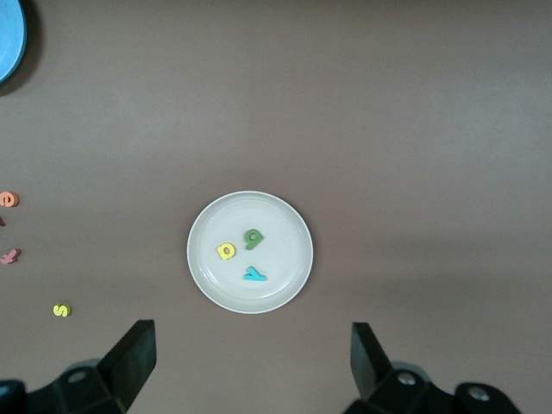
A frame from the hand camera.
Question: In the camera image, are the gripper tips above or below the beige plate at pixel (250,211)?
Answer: In the camera image, the gripper tips are below the beige plate at pixel (250,211).

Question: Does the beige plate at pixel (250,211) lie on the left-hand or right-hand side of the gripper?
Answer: Left, judging by the image.

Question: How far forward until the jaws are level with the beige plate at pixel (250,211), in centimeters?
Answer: 37.5 centimeters forward.

